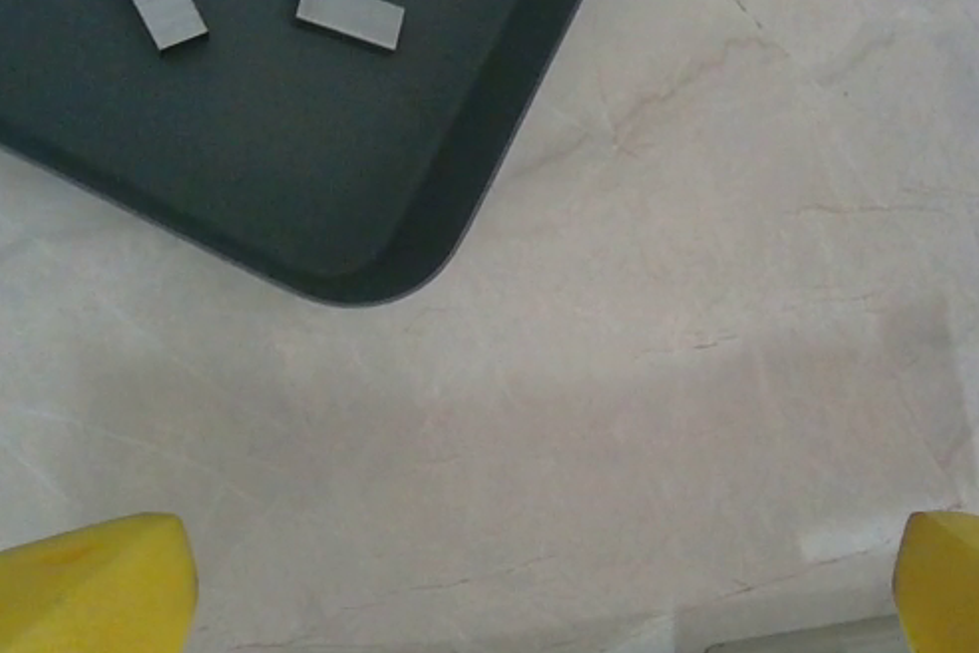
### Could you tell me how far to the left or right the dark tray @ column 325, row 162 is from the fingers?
About 0.056 meters left, I think.

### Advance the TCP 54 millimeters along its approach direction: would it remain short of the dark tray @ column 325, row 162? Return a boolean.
True

